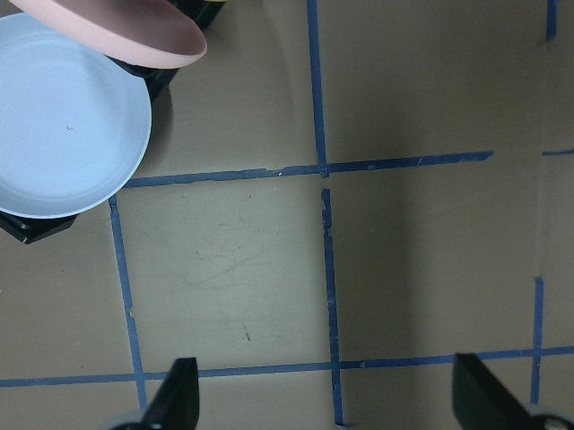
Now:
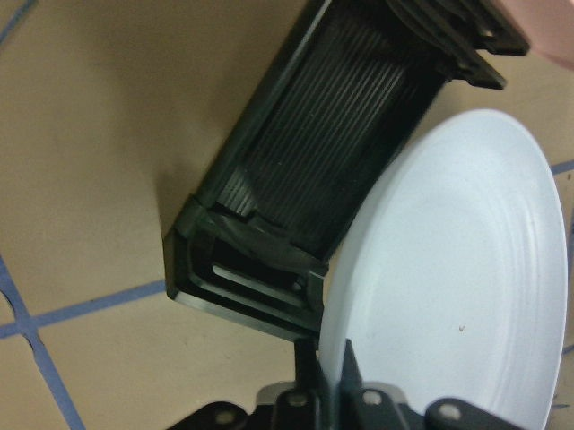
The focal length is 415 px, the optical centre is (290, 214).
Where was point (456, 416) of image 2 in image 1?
on the gripper
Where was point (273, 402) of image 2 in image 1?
on the gripper
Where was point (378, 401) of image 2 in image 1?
on the gripper
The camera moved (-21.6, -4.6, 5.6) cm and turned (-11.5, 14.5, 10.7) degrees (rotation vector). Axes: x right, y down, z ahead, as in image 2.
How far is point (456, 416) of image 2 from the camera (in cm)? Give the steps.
In image 1: it moves with the camera, so can't triangulate
Estimated depth ~ 10.3 cm
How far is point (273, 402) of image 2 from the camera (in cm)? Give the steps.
In image 1: it moves with the camera, so can't triangulate
Estimated depth ~ 11.9 cm
